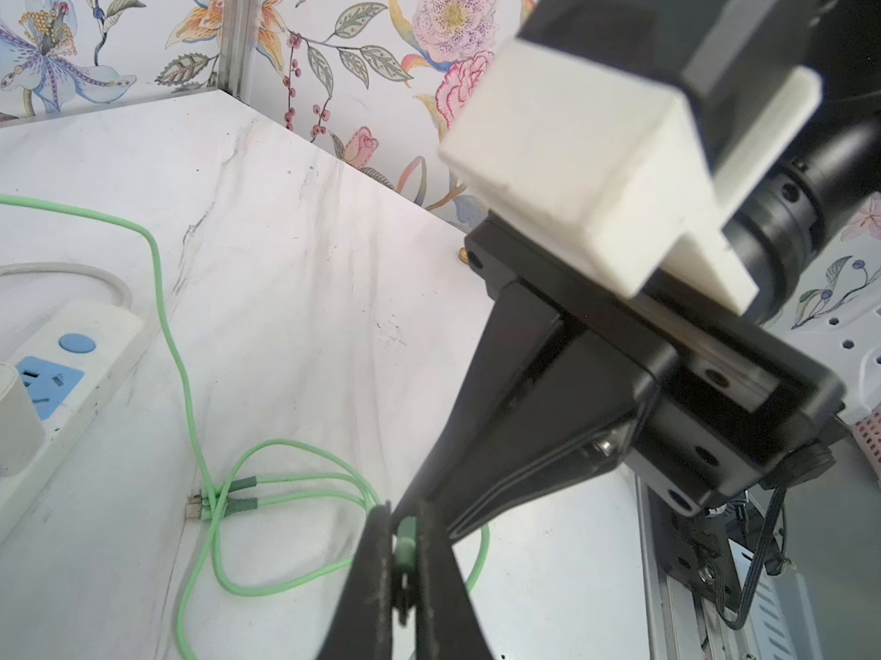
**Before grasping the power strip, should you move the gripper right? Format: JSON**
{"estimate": false}

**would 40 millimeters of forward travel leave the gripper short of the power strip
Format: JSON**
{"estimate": true}

